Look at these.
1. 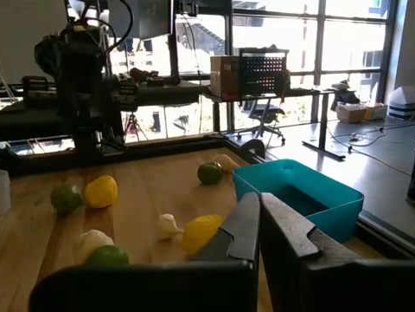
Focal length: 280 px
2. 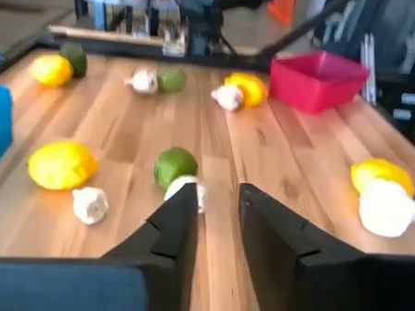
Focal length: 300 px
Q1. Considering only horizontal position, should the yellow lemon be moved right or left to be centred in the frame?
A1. left

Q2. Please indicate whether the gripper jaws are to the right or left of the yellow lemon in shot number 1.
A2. right

